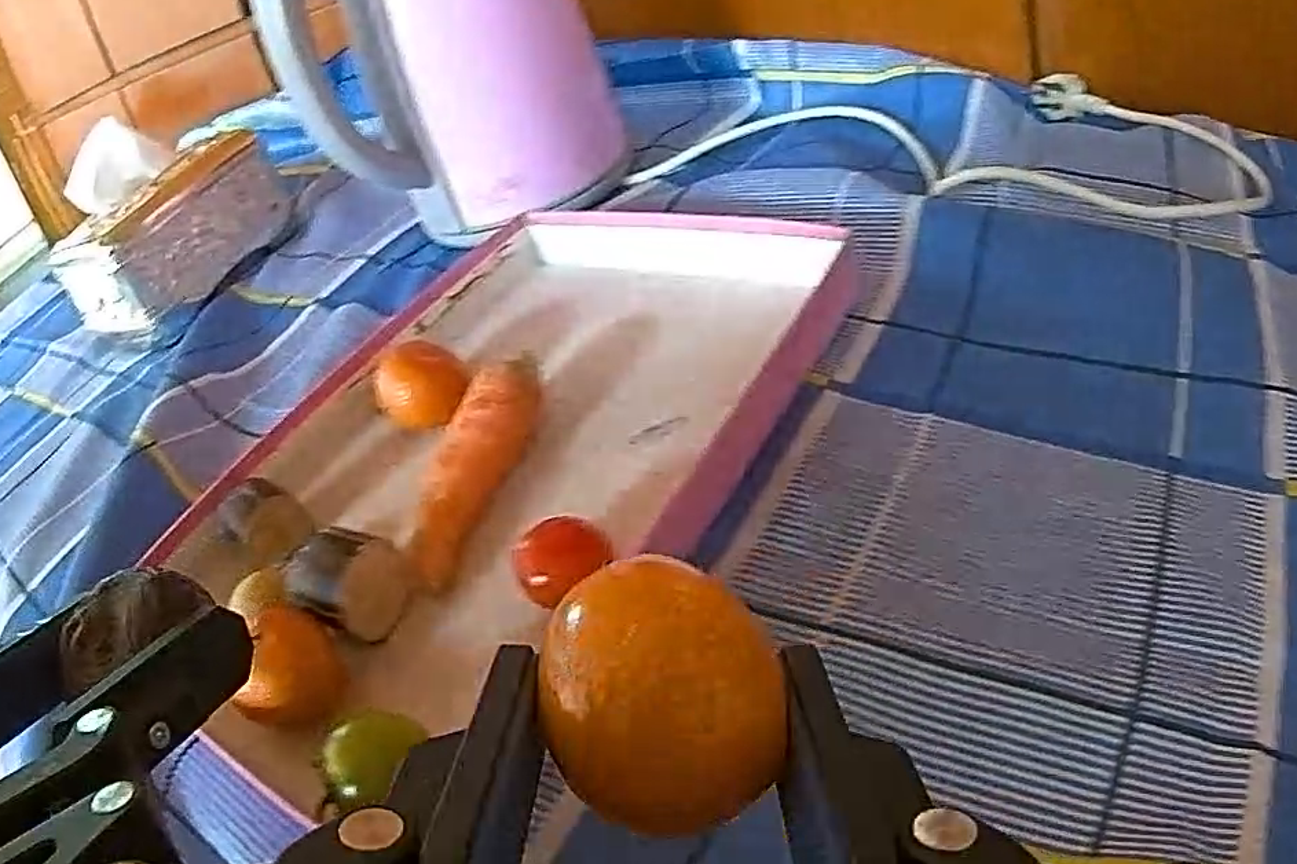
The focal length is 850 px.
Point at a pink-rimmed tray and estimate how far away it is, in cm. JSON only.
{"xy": [676, 335], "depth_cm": 36.1}
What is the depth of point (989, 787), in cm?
18.9
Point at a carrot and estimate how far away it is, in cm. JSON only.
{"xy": [484, 440], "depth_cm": 30.1}
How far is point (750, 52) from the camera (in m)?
0.542
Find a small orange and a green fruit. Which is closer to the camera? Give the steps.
Small orange: at (660, 688), depth ≈ 9.9 cm
Green fruit: at (363, 757), depth ≈ 20.2 cm
Comparison: 9.9 < 20.2
Answer: small orange
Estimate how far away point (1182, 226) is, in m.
0.340
